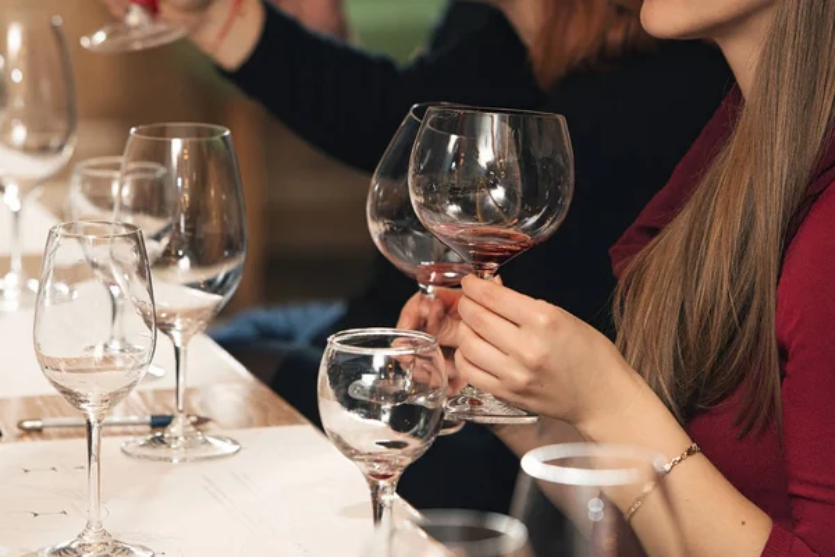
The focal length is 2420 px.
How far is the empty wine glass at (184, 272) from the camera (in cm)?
166.3
